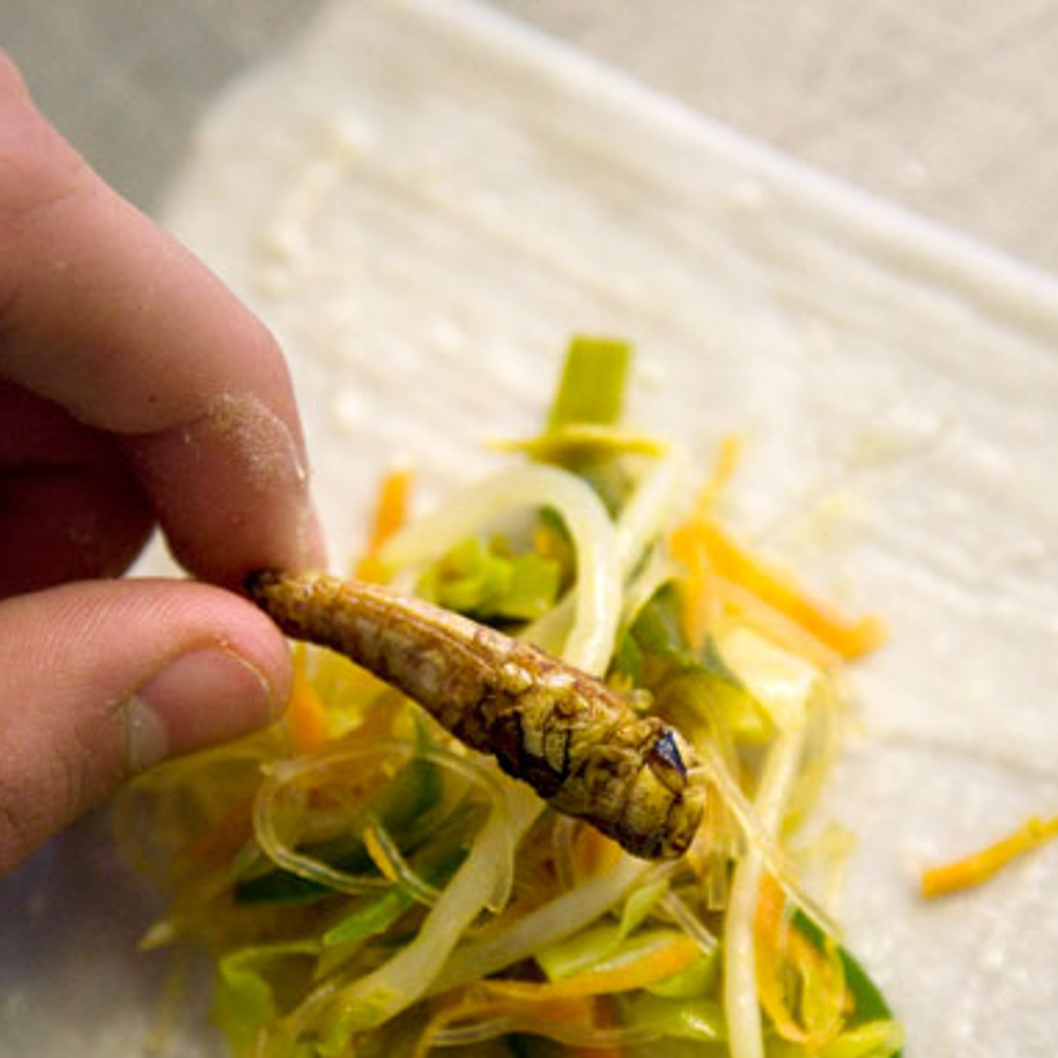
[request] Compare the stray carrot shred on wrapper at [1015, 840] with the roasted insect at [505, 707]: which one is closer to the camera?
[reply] the roasted insect
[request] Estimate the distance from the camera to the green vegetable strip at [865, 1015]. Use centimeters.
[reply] about 27.8 cm
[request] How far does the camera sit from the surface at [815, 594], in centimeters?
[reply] about 30.4 cm
